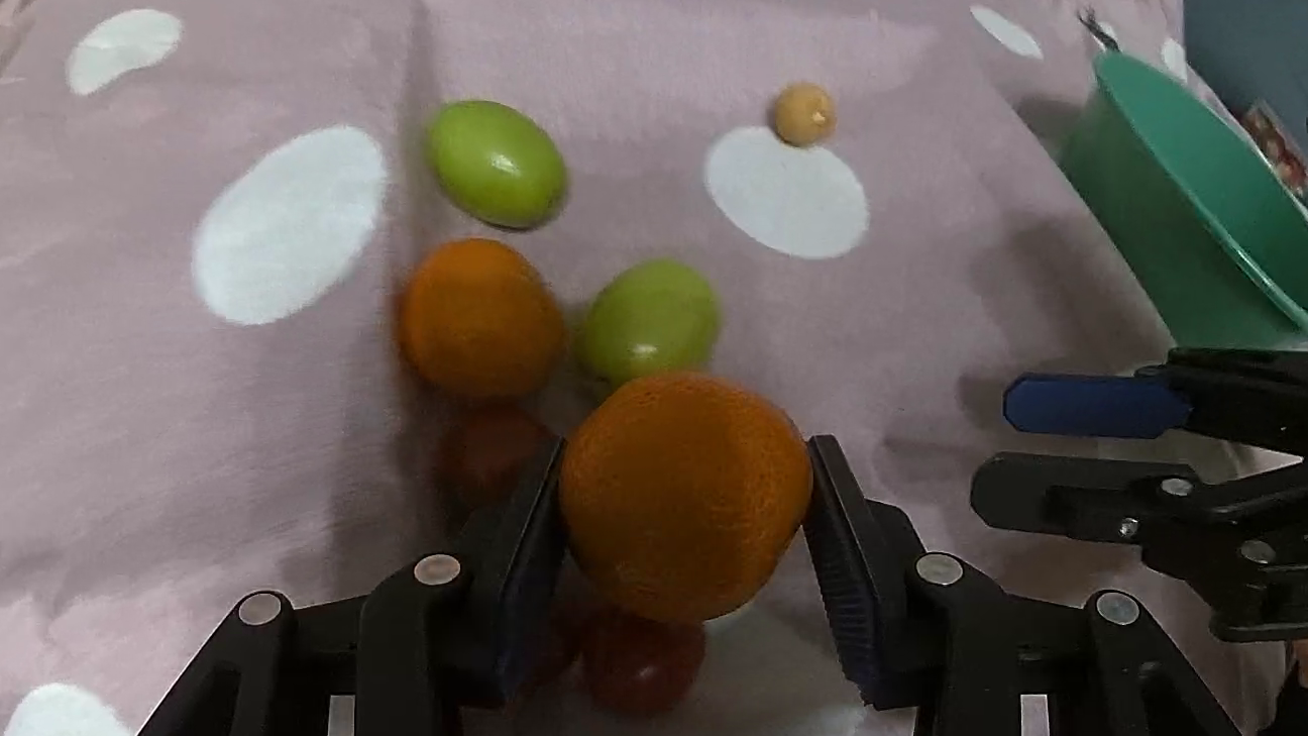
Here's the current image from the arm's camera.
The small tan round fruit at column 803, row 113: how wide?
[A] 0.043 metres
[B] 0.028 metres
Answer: B
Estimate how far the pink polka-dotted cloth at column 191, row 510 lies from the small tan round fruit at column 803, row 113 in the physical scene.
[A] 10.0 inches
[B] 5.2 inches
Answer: A
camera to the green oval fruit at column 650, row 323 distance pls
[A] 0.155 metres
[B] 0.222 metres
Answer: A
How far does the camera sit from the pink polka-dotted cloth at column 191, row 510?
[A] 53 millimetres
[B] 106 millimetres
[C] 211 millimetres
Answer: B
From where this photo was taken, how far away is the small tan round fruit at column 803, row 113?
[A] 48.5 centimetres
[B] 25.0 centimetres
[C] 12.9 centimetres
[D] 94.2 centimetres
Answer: B
